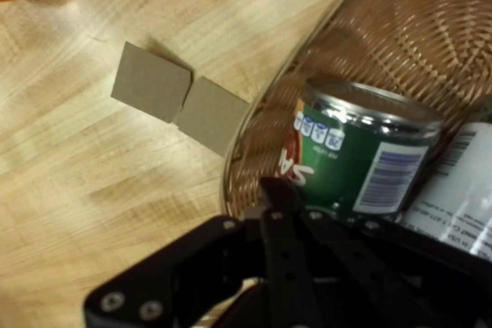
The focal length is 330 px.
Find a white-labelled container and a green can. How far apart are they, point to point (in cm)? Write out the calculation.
White-labelled container: at (458, 195), depth ≈ 14.3 cm
Green can: at (335, 159), depth ≈ 14.8 cm
Difference across the image ≈ 5.3 cm
Depth difference = 14.8 - 14.3 = 0.5 cm
Total distance = √(difference across the image² + depth difference²) = √(5.3² + 0.5²) = 5.3 cm
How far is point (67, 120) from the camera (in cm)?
28.3
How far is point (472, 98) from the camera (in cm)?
17.8
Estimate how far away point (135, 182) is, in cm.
28.4
